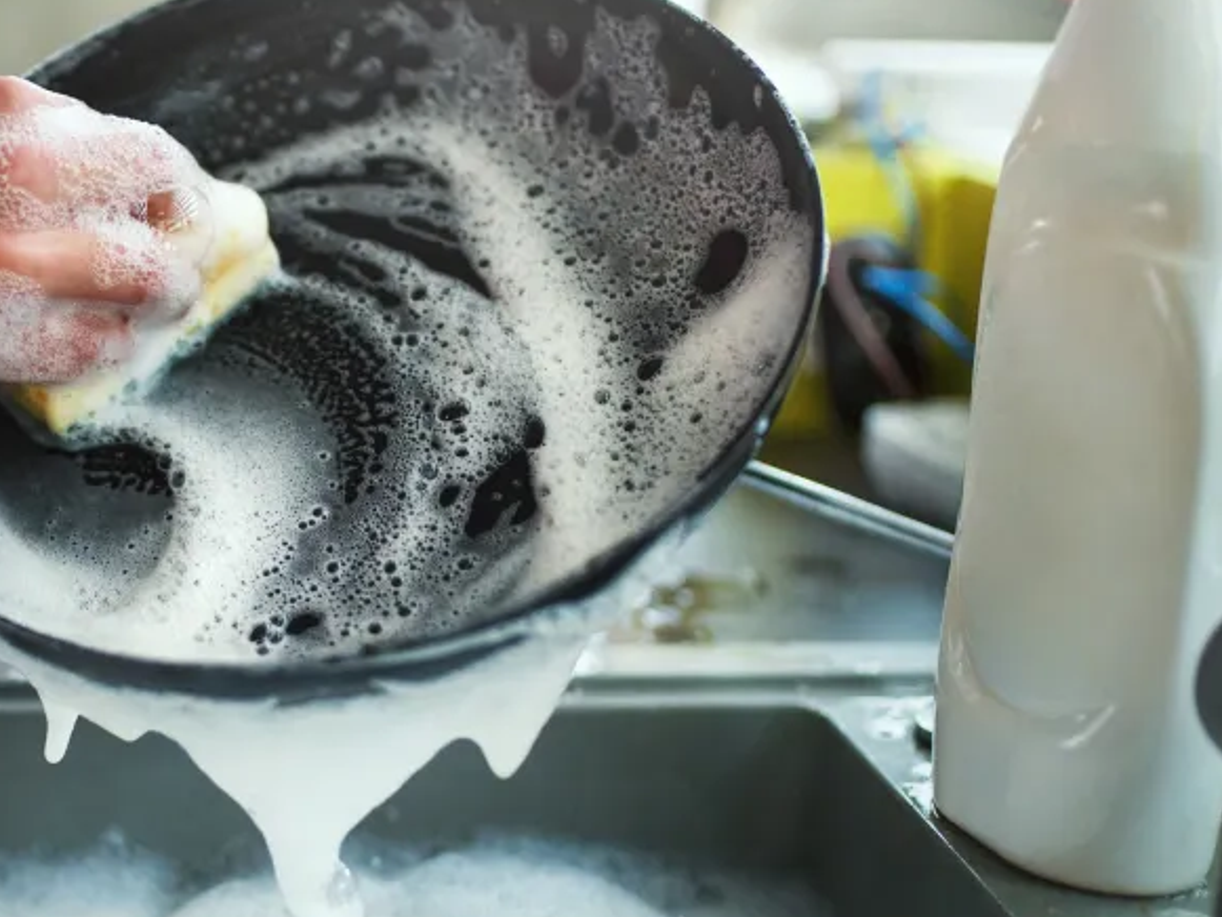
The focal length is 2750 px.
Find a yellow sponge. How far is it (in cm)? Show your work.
Position in the image: (175, 337)
Endpoints: (51, 434), (268, 217)
Size in pixels = sqrt((268 - 51)^2 + (434 - 217)^2) = 307 px
Physical size ≈ 8.5 cm
Distance from the camera = focal length * physical size / size in pixels = 2750 * 8.5 / 307 = 76.1 cm
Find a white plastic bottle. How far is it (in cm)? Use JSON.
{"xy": [1111, 438], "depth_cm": 69.2}
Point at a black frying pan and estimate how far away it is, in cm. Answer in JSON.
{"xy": [369, 329], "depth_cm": 80.8}
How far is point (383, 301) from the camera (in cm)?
81.2
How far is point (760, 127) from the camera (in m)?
0.702
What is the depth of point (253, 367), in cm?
79.9
